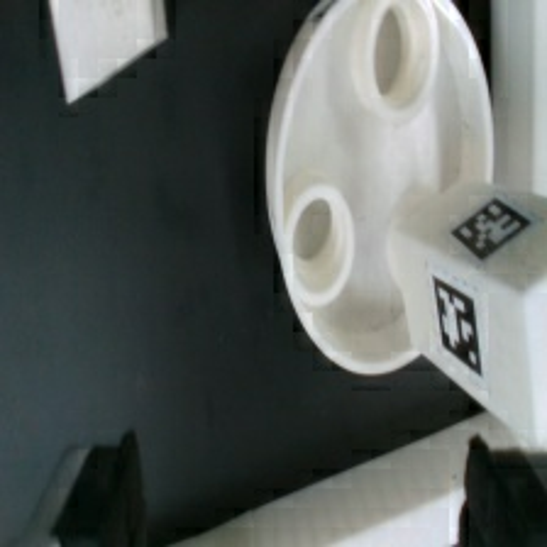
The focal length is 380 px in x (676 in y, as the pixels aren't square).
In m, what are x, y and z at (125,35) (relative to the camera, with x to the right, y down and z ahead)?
(-0.056, -0.048, 0.143)

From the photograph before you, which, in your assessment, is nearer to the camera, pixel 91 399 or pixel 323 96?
pixel 323 96

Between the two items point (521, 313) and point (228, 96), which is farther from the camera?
point (228, 96)

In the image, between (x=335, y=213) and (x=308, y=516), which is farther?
(x=308, y=516)

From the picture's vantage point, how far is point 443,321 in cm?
15.8

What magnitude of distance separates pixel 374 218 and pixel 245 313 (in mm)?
73

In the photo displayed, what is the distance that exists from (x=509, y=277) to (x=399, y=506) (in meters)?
0.112

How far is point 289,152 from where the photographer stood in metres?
0.180

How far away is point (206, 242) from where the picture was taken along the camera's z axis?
0.196m

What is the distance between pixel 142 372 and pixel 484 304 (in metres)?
0.161

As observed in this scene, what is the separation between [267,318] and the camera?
0.209 metres

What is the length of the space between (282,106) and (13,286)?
0.139 meters

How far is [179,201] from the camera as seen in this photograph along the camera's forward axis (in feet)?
0.626

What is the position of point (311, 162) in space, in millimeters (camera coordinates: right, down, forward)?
(16, -29, 185)

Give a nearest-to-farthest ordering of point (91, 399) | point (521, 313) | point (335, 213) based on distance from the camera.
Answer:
point (521, 313) < point (335, 213) < point (91, 399)

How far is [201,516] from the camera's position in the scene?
0.225 meters

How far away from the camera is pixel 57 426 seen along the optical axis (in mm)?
203

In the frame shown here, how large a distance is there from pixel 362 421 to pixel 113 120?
0.533 feet

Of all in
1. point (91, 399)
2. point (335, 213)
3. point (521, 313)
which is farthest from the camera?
point (91, 399)

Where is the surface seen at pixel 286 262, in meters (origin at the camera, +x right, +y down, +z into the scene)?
(0.004, -0.002, 0.169)

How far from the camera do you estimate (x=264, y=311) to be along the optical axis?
0.681ft

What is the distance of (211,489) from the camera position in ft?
0.732

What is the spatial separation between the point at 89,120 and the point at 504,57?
19.8 cm
